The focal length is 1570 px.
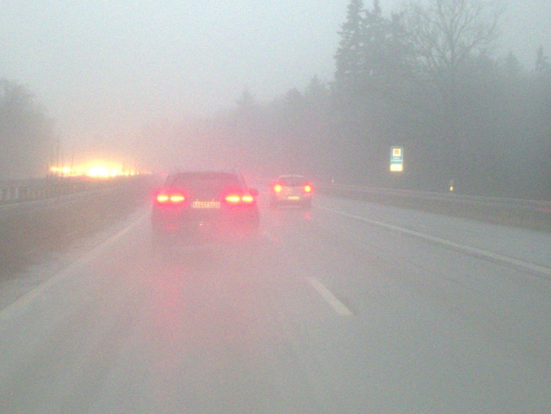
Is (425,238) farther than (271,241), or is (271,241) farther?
(425,238)

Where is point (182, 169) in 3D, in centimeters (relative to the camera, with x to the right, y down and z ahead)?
(-152, -61, 2565)

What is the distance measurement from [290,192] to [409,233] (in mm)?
16432

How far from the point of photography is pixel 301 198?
64702 mm

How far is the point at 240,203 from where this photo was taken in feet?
84.6

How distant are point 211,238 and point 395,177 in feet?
179

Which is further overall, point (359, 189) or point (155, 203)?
point (359, 189)

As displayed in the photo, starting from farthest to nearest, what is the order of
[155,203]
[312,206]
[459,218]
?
[459,218], [312,206], [155,203]

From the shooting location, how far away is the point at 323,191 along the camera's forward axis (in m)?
64.6

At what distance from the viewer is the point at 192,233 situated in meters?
25.6

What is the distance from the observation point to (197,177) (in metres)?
25.6

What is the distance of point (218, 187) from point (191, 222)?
0.71 meters

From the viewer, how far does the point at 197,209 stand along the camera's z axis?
25.6m

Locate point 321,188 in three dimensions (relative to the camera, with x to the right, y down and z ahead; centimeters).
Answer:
(188, -77, 6474)

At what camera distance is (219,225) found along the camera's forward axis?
25.7m

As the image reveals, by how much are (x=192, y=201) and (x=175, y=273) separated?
1.20m

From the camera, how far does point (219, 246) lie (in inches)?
1013

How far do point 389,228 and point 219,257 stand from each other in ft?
179

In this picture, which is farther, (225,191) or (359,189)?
(359,189)

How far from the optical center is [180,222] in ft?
84.2

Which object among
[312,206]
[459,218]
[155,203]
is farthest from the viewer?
[459,218]

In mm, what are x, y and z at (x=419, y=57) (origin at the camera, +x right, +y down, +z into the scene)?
(7263, -7472, 79450)

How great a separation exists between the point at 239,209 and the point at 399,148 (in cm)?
5449
